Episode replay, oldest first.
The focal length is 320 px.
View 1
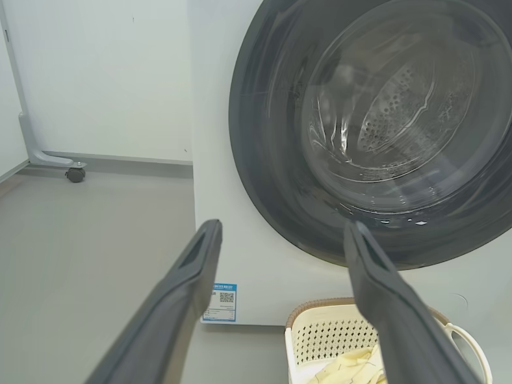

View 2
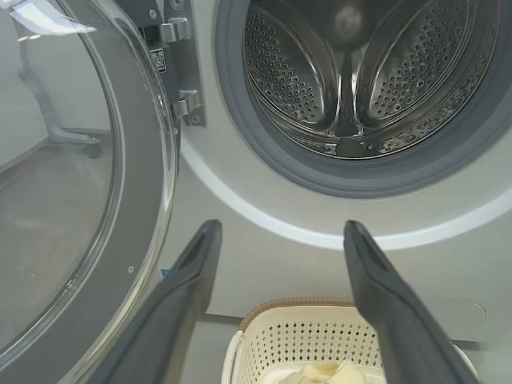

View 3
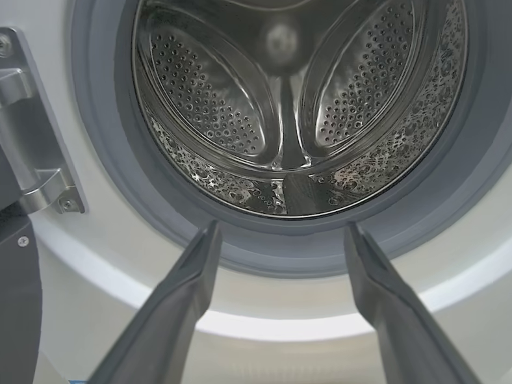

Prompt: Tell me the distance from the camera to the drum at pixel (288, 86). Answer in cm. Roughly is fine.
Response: 54 cm.

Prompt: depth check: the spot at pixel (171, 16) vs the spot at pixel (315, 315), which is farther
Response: The spot at pixel (171, 16).

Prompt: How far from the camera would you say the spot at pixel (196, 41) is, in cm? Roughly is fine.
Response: 49 cm.

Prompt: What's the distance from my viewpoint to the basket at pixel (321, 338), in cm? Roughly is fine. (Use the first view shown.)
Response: 58 cm.

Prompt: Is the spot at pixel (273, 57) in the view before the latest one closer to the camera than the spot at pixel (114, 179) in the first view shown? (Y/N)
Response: Y.

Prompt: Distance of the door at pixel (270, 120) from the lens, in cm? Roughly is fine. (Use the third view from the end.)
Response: 41 cm.

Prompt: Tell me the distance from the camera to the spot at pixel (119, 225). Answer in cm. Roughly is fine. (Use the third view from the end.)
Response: 94 cm.

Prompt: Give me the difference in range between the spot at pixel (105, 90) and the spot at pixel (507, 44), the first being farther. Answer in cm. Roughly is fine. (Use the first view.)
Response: 66 cm.

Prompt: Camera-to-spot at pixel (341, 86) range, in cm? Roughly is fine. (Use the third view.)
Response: 53 cm.

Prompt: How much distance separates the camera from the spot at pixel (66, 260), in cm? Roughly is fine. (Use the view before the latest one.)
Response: 27 cm.

